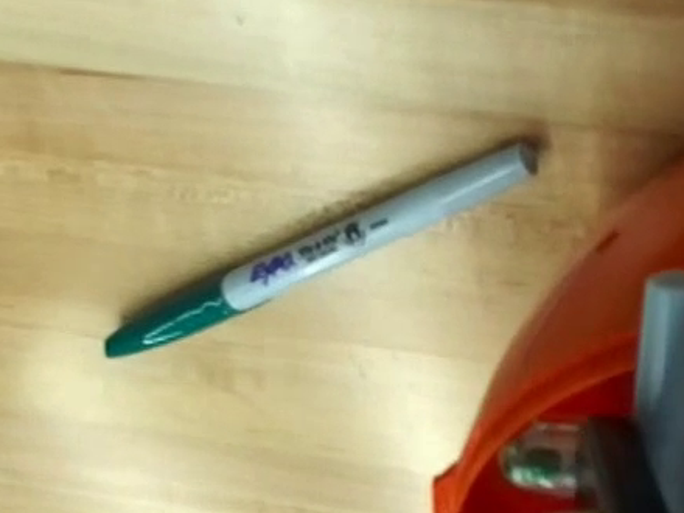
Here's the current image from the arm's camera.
**Question:** distance camera the spot at (x=541, y=22)
(in centimetres)
**Answer:** 22.4 centimetres

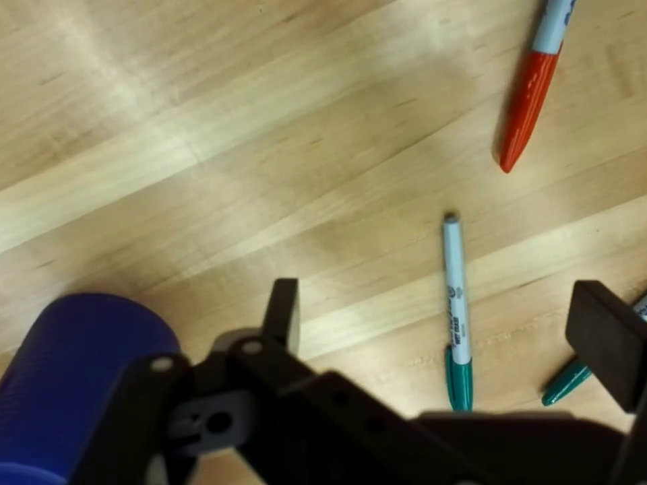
**Question:** distance camera the spot at (x=621, y=54)
(in centimetres)
**Answer:** 20.5 centimetres

